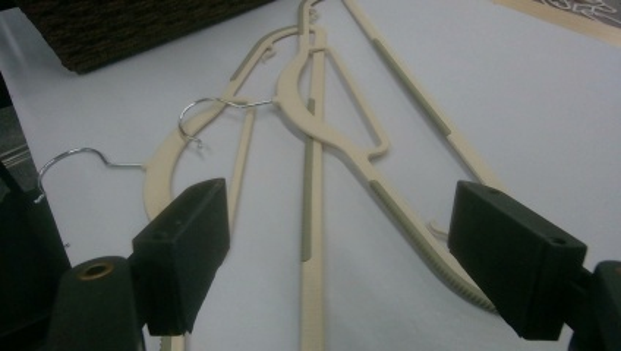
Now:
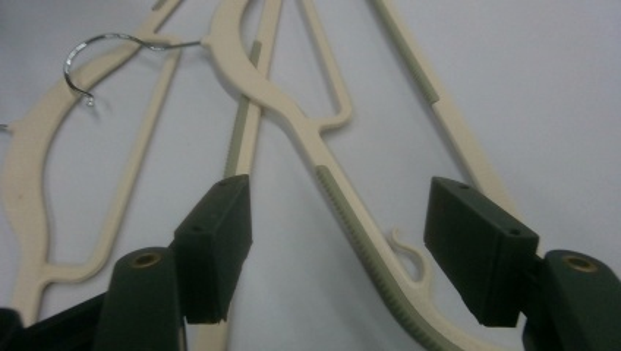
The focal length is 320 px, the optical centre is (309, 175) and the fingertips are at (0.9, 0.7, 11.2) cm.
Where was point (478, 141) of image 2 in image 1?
[484, 160]
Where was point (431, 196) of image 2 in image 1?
[456, 199]
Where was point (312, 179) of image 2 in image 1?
[367, 192]
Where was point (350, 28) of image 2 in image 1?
[378, 87]
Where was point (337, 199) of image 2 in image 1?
[388, 202]
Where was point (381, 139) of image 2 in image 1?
[413, 162]
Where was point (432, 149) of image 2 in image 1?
[452, 168]
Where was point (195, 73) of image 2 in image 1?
[268, 123]
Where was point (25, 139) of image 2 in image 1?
[155, 173]
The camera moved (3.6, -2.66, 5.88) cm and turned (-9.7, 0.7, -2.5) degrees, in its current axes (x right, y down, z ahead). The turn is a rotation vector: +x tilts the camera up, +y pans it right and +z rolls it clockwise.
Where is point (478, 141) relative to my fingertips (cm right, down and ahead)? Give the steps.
Same point in image 1: (484, 160)
Lens distortion: small
With the camera's turn undone = (484, 160) rotated by (9.7, -0.7, 2.5) degrees = (484, 113)
Parallax in y = 113 - 141 = -28 px
Pixels from centre = 113 - 175 = -62 px
Depth = (focal length · move down - pixels from centre · move ahead) / parallax = (320 · (-2.66) - (-62) · 5.88) / (-28) = (-851.2 - (-364.56)) / (-28) = -486.64 / (-28) = 17.4 cm
Right of the camera = (x - centre x) · depth / focal length = (478 - 309) · 17.4 / 320 = 9.2 cm
Down from the camera = (y - centre y) · depth / focal length = (141 - 175) · 17.4 / 320 = -1.8 cm
From the fingertips = (right, down, depth) - fingertips = (9.2, -1.8, 17.4) - (0.9, 0.7, 11.2) = (8.3, -2.5, 6.2) cm
Between the fingers? no
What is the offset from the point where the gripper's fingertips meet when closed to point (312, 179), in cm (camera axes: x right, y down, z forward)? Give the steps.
Same point in image 1: (367, 192)
Lens distortion: small
With the camera's turn undone = (367, 192) rotated by (9.7, -0.7, 2.5) degrees = (364, 140)
Parallax in x = 364 - 312 = 52 px
Pixels from centre = 364 - 309 = 55 px
Depth = (focal length · move right - pixels from centre · move ahead) / parallax = (320 · 3.6 - 55 · 5.88) / 52 = (1152 - 323.4) / 52 = 828.6 / 52 = 15.9 cm
Right of the camera = (x - centre x) · depth / focal length = (312 - 309) · 15.9 / 320 = 0.1 cm
Down from the camera = (y - centre y) · depth / focal length = (179 - 175) · 15.9 / 320 = 0.2 cm
From the fingertips = (right, down, depth) - fingertips = (0.1, 0.2, 15.9) - (0.9, 0.7, 11.2) = (-0.8, -0.5, 4.7) cm
Between the fingers? no
